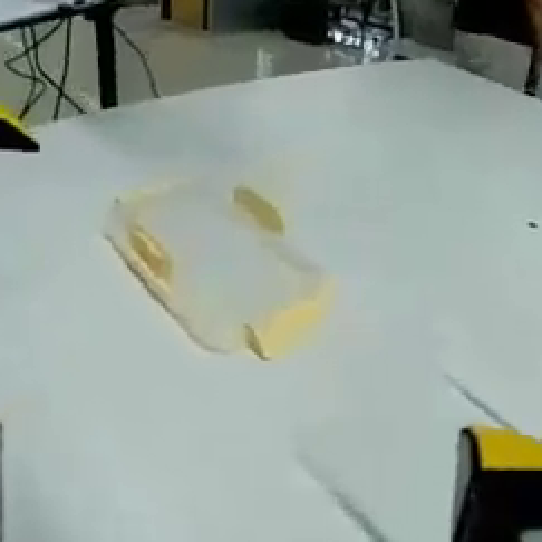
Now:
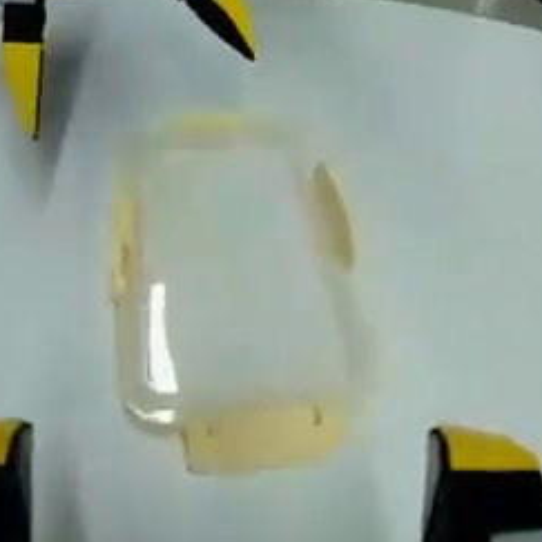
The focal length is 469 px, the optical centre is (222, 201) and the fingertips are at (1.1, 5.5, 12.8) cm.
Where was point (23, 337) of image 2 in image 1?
[109, 338]
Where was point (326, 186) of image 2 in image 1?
[246, 195]
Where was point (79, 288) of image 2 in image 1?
[129, 298]
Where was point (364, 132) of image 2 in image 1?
[249, 167]
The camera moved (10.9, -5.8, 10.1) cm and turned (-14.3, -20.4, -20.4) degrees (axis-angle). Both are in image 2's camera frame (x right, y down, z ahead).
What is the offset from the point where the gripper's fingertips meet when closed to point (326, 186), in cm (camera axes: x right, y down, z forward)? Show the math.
Same point in image 1: (246, 195)
Lens distortion: small
Without the rotation = (246, 195) rotated by (14.3, 20.4, 20.4) degrees = (449, 113)
Shift in x = 449 - 326 = 123 px
Pixels from centre = 449 - 222 = 227 px
Depth = (focal length × move right - pixels from centre × move ahead) / shift = (469 × 10.9 - 227 × 10.1) / 123 = (5112.1 - 2292.7) / 123 = 2819.4 / 123 = 22.9 cm
Right of the camera = (x - centre x) × depth / focal length = (326 - 222) × 22.9 / 469 = 5.1 cm
Down from the camera = (y - centre y) × depth / focal length = (186 - 201) × 22.9 / 469 = -0.7 cm
Offset = (right, down, depth) - fingertips = (5.1, -0.7, 22.9) - (1.1, 5.5, 12.8) = (4.0, -6.2, 10.1) cm
Between the fingers? no
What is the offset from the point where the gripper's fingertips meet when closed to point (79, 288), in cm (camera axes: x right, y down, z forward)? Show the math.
Same point in image 1: (129, 298)
Lens distortion: small
Without the rotation = (129, 298) rotated by (14.3, 20.4, 20.4) degrees = (289, 172)
Shift in x = 289 - 79 = 210 px
Pixels from centre = 289 - 222 = 67 px
Depth = (focal length × move right - pixels from centre × move ahead) / shift = (469 × 10.9 - 67 × 10.1) / 210 = (5112.1 - 676.7) / 210 = 4435.4 / 210 = 21.1 cm
Right of the camera ≈ -6.7 cm
Down from the camera ≈ 4.1 cm
Offset = (right, down, depth) - fingertips = (-6.7, 4.1, 21.1) - (1.1, 5.5, 12.8) = (-7.8, -1.4, 8.3) cm
Between the fingers? no
